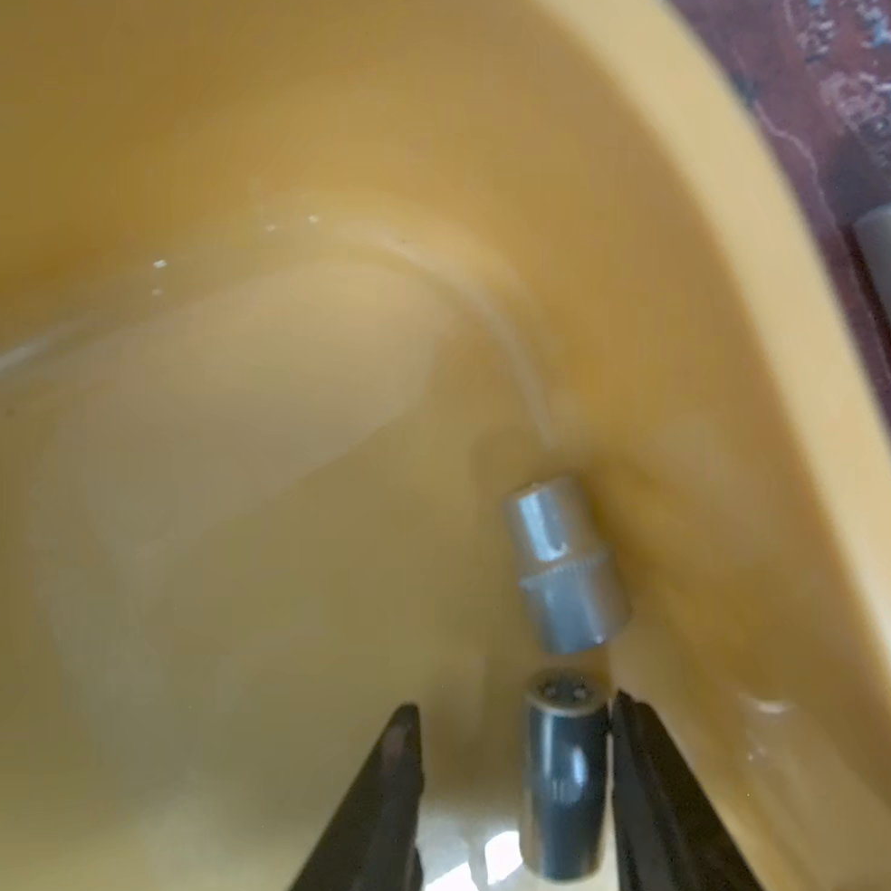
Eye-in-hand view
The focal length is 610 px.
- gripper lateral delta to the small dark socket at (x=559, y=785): Right 0.6 centimetres
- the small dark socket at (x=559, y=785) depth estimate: 8.8 centimetres
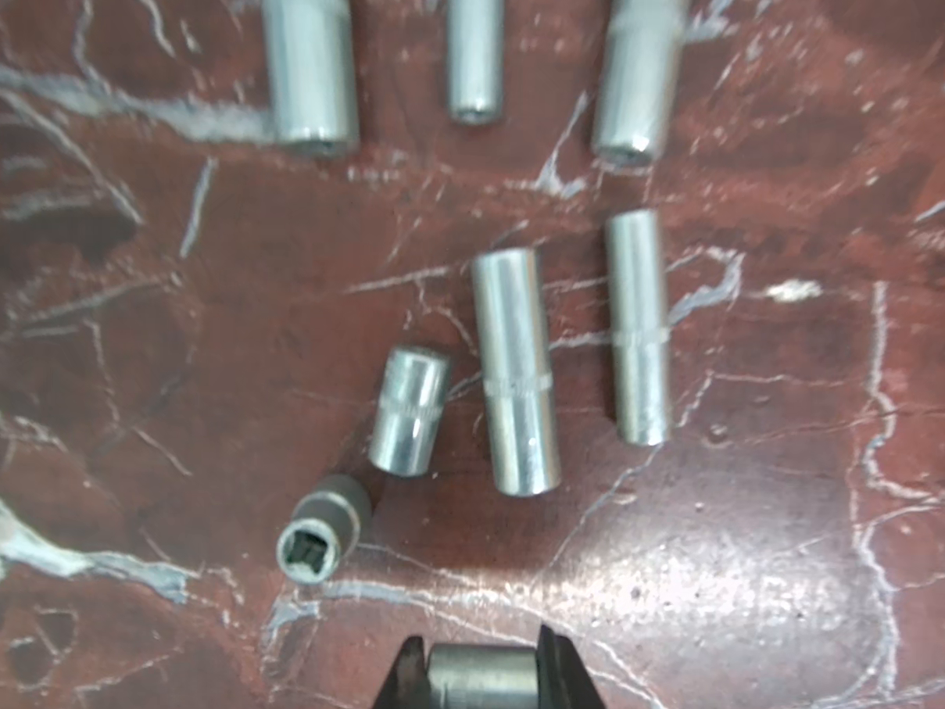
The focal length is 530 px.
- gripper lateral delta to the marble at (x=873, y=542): Right 9.1 centimetres
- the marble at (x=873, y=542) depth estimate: 12.3 centimetres
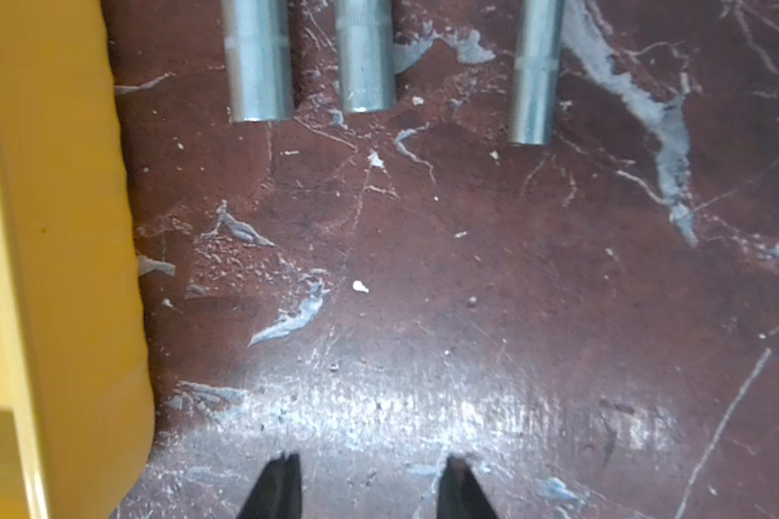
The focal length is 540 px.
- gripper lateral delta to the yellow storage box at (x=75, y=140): Left 9.1 centimetres
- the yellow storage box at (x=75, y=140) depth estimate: 16.7 centimetres
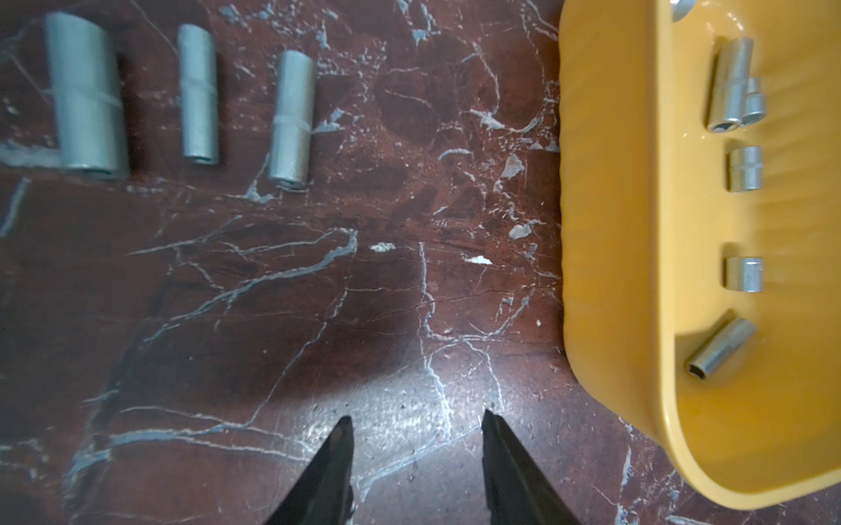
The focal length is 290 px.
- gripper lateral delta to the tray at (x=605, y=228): Right 7.4 centimetres
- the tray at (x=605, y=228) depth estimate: 11.8 centimetres
